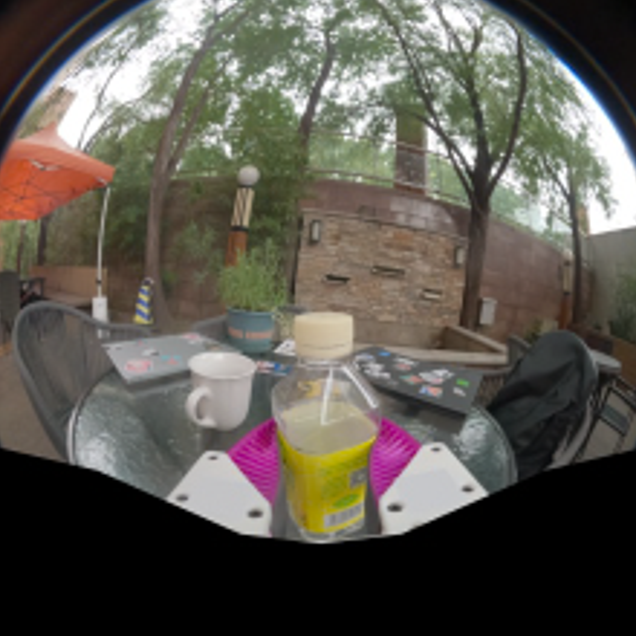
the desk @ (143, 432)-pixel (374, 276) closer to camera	The desk @ (143, 432).
